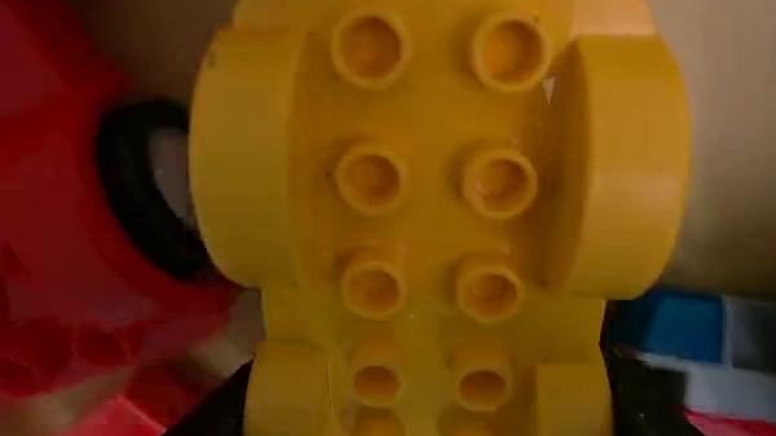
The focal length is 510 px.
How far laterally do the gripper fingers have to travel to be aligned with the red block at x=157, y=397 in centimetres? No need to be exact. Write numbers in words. left five centimetres
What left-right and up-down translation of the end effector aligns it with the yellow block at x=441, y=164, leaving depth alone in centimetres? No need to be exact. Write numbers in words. right zero centimetres and up five centimetres
